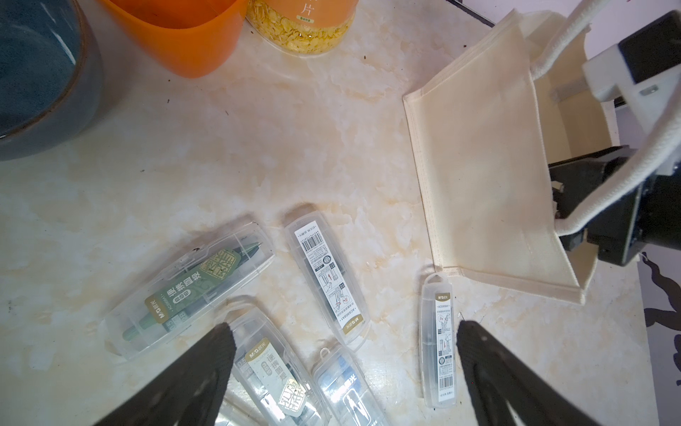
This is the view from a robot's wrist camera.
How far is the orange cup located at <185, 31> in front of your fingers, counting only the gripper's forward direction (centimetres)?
15 cm more.
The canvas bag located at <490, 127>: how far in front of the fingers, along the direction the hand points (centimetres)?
The canvas bag located at <490, 127>: 17 cm.
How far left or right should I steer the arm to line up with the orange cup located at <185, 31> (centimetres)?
11 cm left or so.
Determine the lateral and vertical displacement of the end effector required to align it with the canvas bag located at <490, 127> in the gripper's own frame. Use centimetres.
Move the gripper 14 cm right and 5 cm up.
